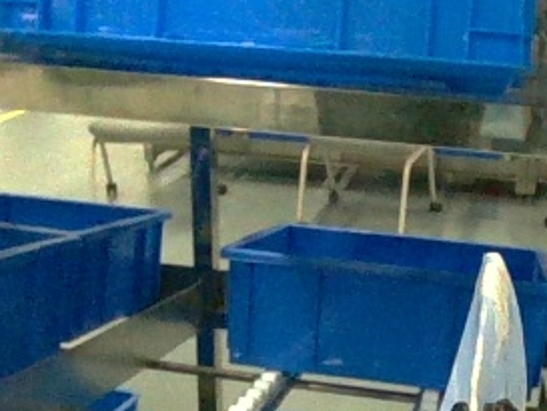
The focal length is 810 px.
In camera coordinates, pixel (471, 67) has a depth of 564 millimeters.
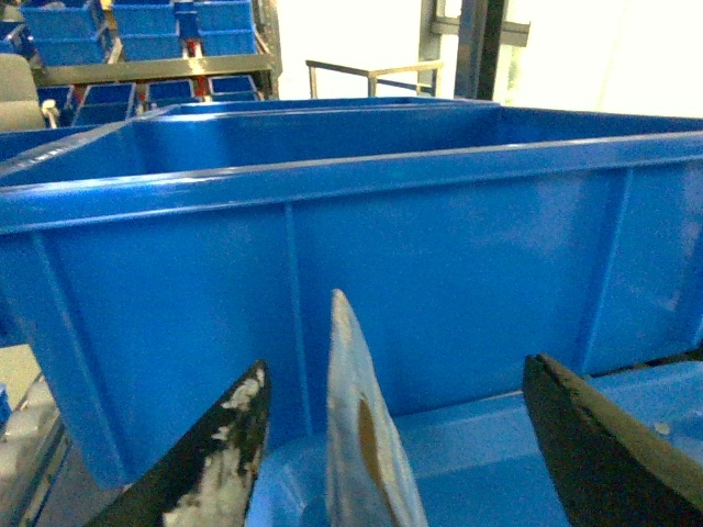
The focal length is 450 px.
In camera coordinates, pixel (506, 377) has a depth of 286 millimeters.
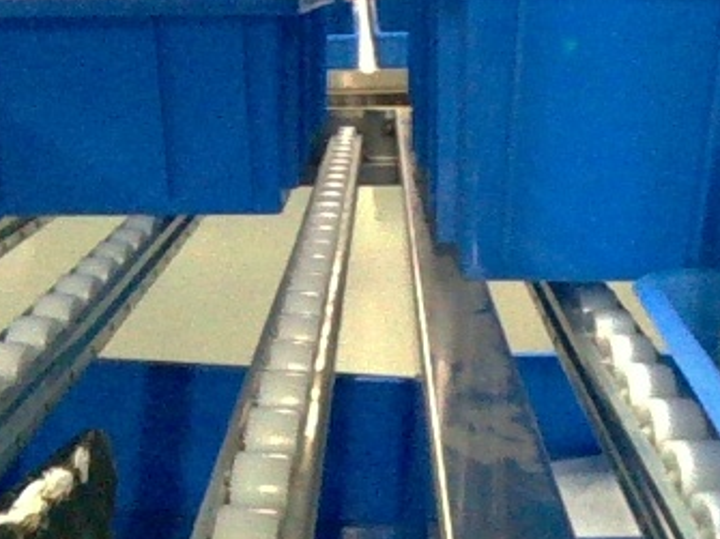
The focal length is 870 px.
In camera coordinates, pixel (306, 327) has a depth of 479 millimeters.
